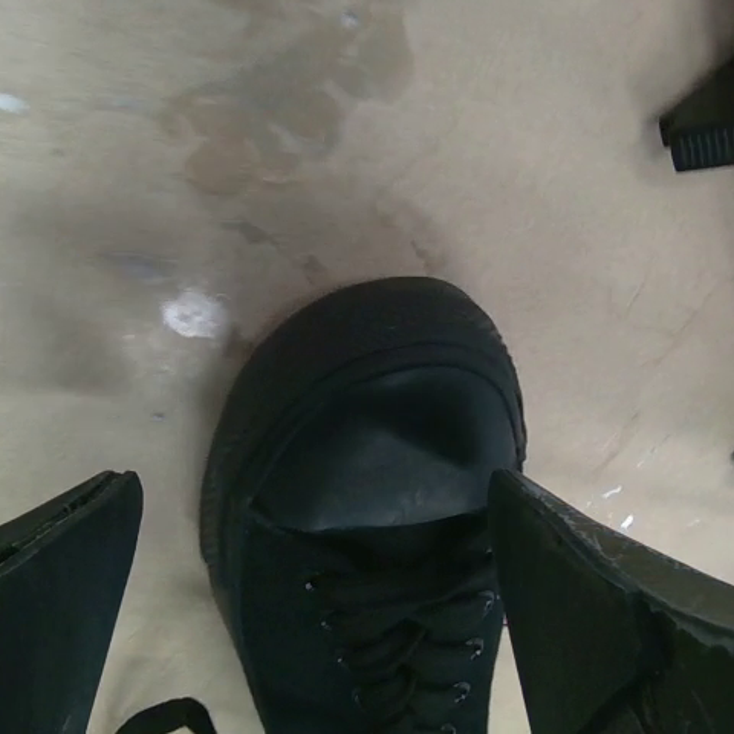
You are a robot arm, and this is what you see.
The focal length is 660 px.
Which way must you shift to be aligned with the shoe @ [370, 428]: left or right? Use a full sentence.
With the gripper as reference, the shoe @ [370, 428] sits to the right.
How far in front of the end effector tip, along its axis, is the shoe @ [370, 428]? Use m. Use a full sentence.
The fingertips would come level with the shoe @ [370, 428] after a forward move of 0.010m.
